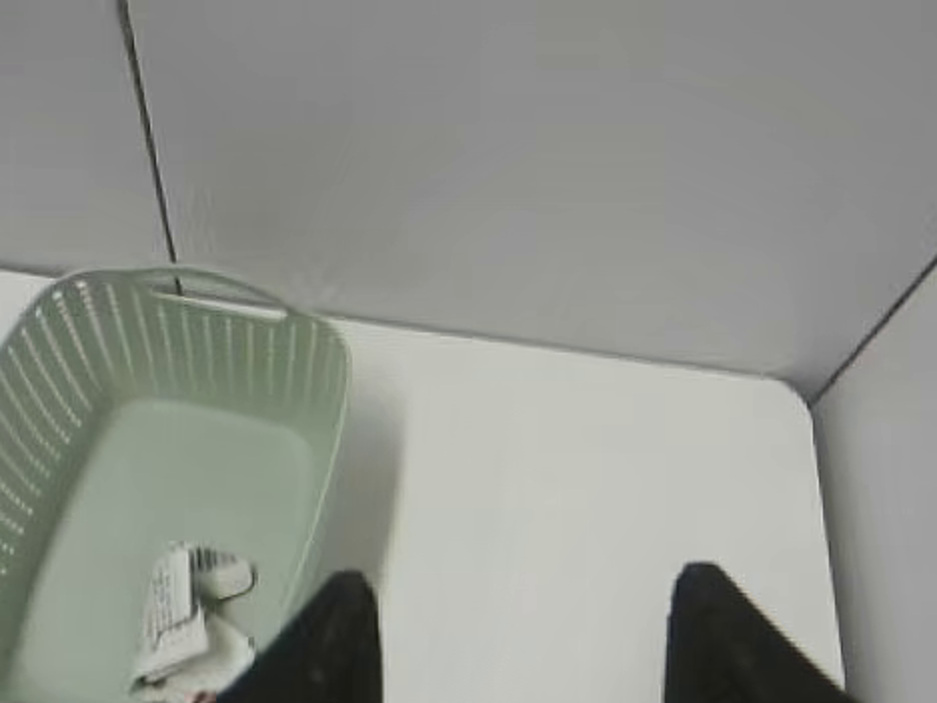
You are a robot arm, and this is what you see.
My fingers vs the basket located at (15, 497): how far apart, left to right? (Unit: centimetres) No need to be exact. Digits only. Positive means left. 23
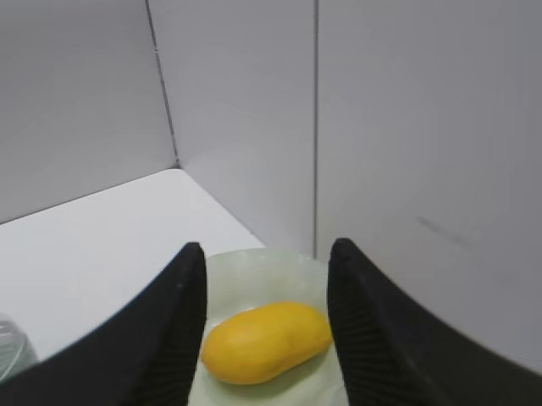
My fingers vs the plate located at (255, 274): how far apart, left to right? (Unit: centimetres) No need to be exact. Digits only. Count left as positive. 1
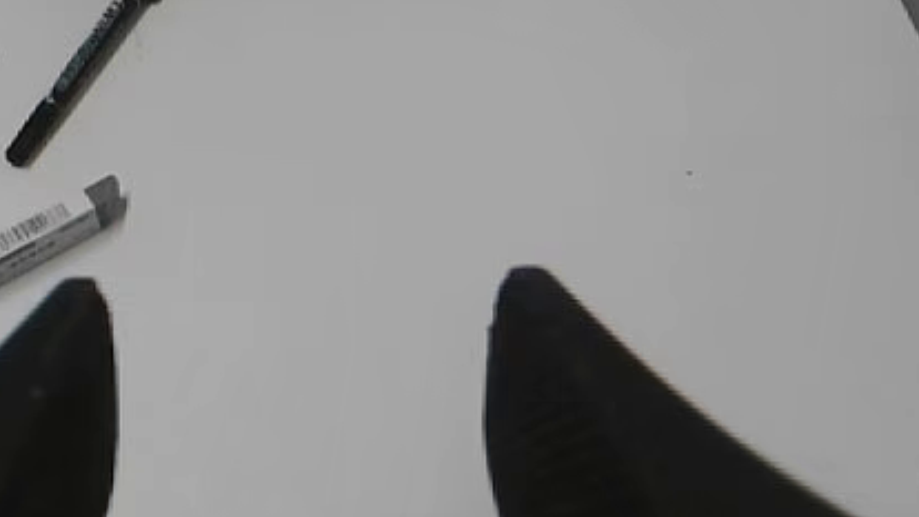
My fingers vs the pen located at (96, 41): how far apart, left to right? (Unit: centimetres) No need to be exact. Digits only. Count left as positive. 8
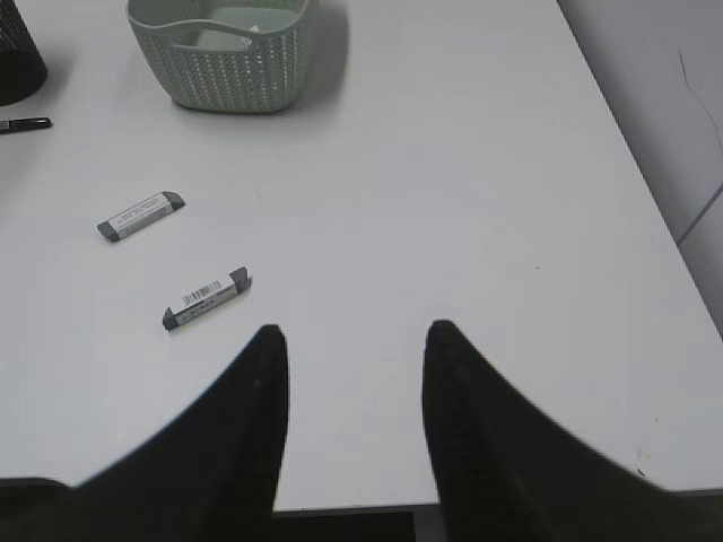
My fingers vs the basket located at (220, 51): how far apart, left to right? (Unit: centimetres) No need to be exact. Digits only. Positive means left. 10
